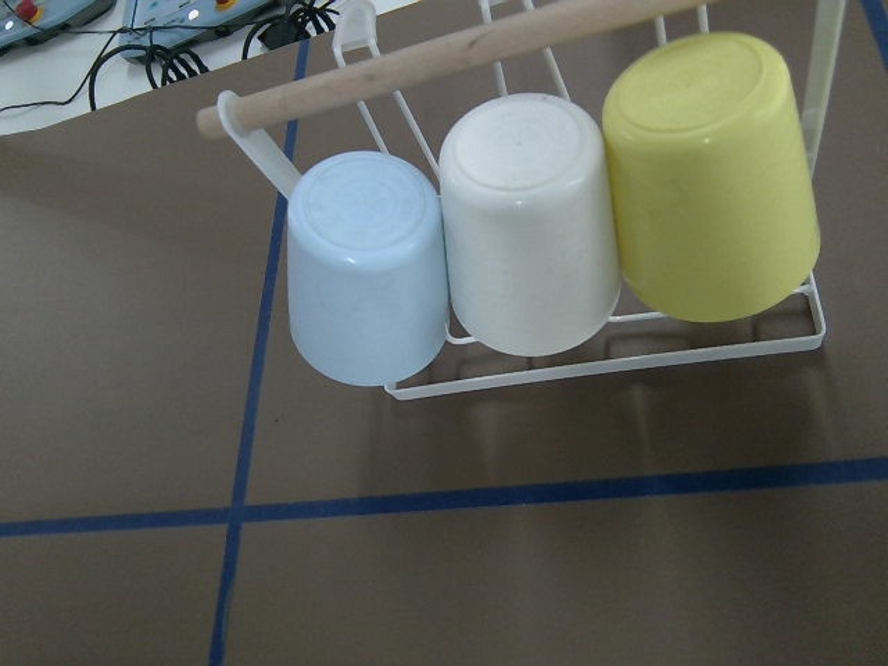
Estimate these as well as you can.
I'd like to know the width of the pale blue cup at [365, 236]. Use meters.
The pale blue cup at [365, 236]: about 0.061 m.

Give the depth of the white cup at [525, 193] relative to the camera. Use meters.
It's 0.208 m away.

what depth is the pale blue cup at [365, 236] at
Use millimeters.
It's 228 mm away.

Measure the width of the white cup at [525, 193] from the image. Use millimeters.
Approximately 58 mm.

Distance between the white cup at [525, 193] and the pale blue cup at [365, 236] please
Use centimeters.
It comes to 5.9 cm.

